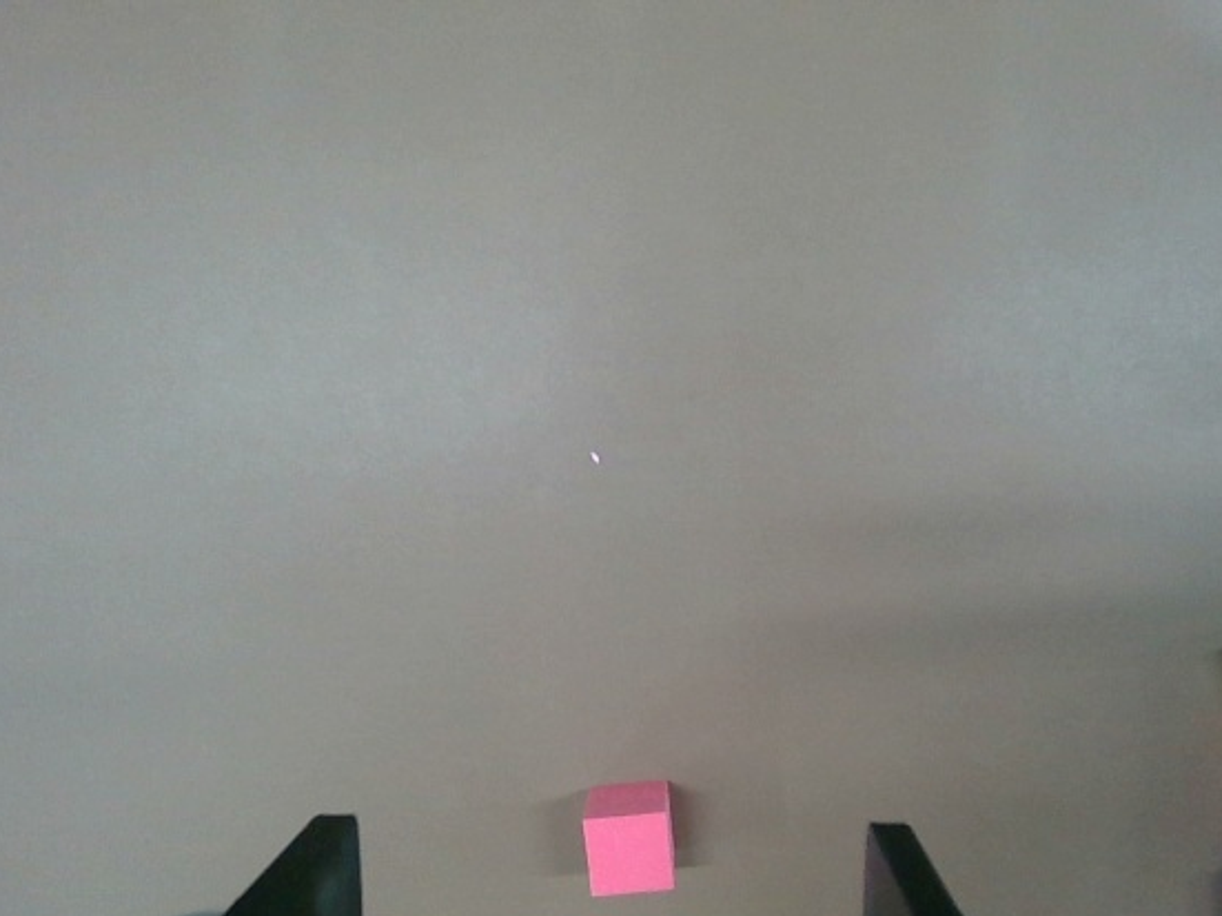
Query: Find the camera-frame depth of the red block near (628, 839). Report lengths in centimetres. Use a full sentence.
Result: From the lens, the red block near (628, 839) is about 61.6cm away.
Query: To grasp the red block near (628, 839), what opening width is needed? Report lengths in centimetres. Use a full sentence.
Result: The real-world width of the red block near (628, 839) is close to 6.4cm.
